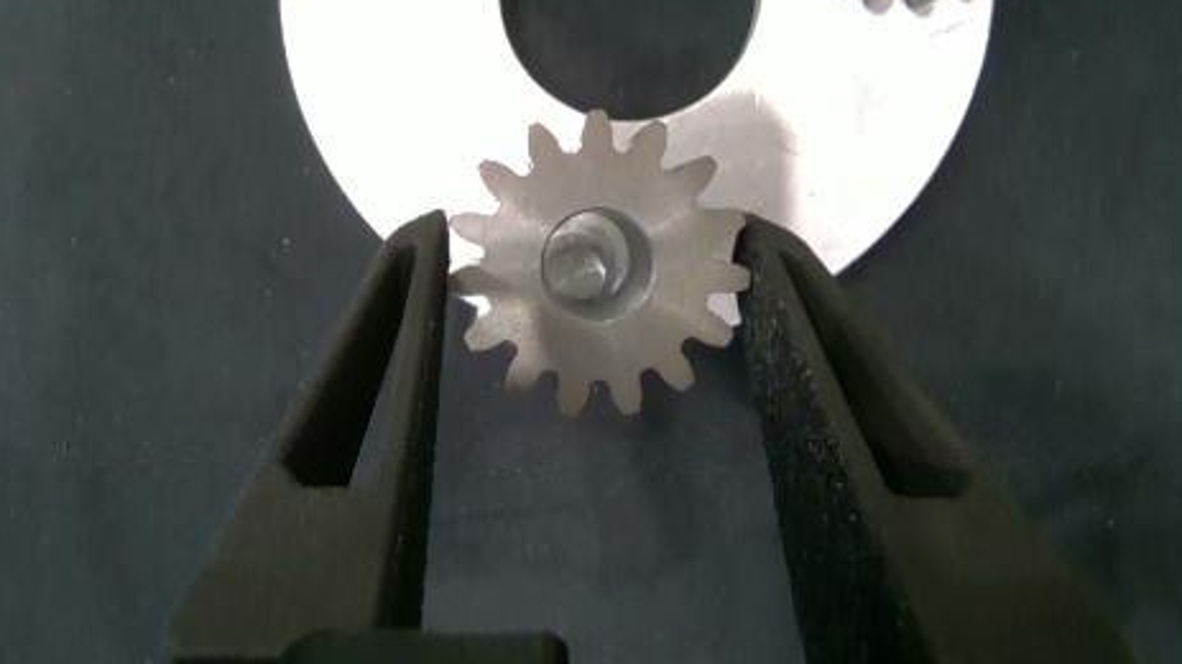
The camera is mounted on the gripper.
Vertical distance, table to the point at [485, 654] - 12 cm
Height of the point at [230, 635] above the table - 11 cm
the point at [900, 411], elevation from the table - 9 cm
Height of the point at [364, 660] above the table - 12 cm
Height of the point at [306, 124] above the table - 0 cm
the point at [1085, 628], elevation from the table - 11 cm
